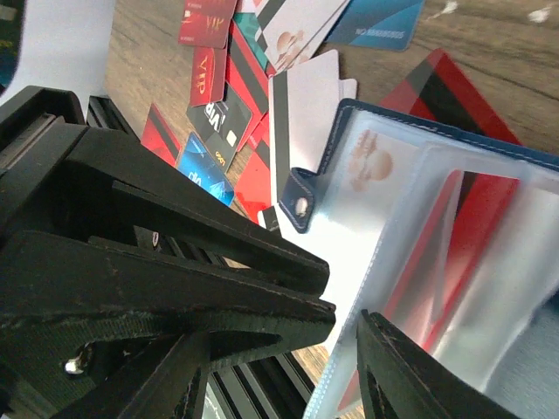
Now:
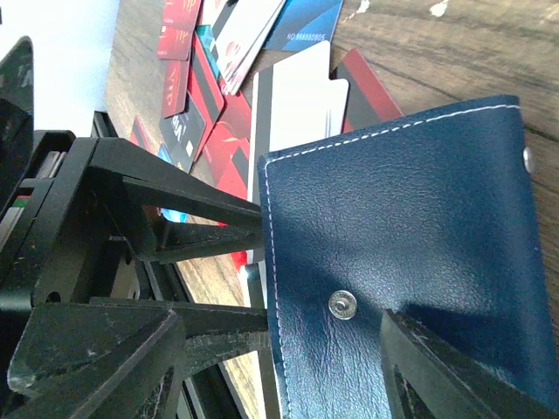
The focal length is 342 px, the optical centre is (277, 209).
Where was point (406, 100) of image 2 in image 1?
[501, 100]
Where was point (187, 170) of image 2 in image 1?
[228, 161]
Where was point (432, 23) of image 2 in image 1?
[532, 28]
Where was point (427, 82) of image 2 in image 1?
[525, 83]
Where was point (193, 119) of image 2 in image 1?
[235, 108]
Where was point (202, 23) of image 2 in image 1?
[241, 10]
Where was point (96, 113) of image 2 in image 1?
[92, 97]
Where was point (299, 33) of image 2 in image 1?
[371, 29]
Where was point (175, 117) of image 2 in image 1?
[210, 106]
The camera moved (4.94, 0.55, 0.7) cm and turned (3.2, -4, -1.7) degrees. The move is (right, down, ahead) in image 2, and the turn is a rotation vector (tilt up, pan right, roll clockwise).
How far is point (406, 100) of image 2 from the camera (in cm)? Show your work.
Same point in image 1: (501, 100)
Lens distortion: small
With the camera's turn undone = (501, 100) rotated by (-3.2, 4, 1.7) degrees = (536, 123)
Disparity in x = 536 - 406 = 130 px
Pixels from centre = 536 - 277 = 259 px
Depth = (focal length * move right - pixels from centre * move ahead) / disparity = (342 * 4.94 - 259 * 0.7) / 130 = (1689.48 - 181.3) / 130 = 1508.18 / 130 = 11.6 cm
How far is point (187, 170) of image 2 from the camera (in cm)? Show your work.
Same point in image 1: (228, 161)
Lens distortion: small
With the camera's turn undone = (228, 161) rotated by (-3.2, 4, 1.7) degrees = (254, 180)
Disparity in x = 254 - 187 = 67 px
Pixels from centre = 254 - 277 = -23 px
Depth = (focal length * move right - pixels from centre * move ahead) / disparity = (342 * 4.94 - (-23) * 0.7) / 67 = (1689.48 - (-16.1)) / 67 = 1705.58 / 67 = 25.5 cm
